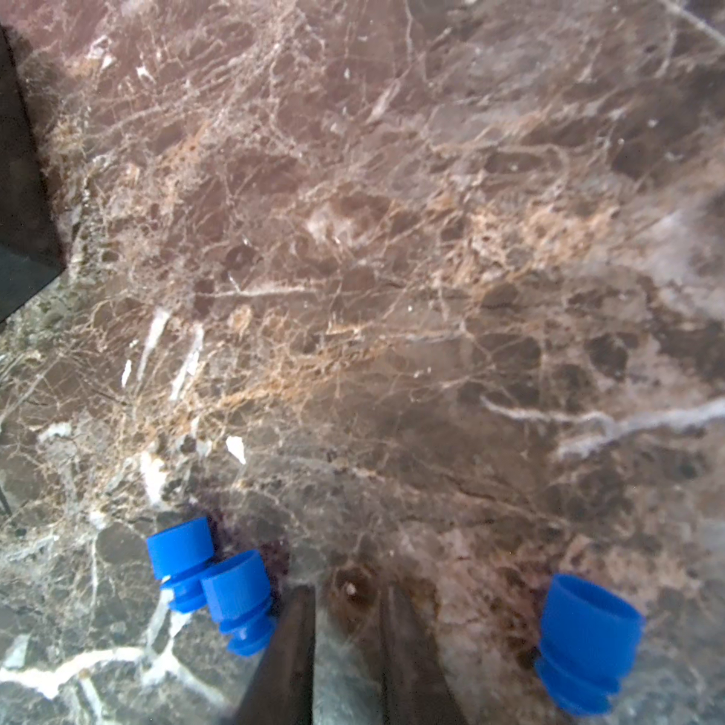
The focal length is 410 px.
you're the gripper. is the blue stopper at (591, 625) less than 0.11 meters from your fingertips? yes
